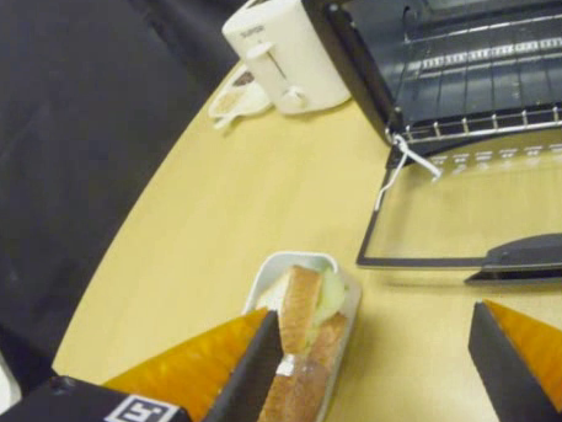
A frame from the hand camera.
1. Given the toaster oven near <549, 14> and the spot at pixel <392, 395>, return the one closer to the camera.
the spot at pixel <392, 395>
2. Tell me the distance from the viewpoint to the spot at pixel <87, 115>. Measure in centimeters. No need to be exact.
80 cm
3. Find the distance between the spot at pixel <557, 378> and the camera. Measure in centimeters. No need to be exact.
8 cm
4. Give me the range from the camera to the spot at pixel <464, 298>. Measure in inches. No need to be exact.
10 in
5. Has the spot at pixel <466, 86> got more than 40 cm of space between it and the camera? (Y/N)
N
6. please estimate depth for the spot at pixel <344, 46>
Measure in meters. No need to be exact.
0.26 m
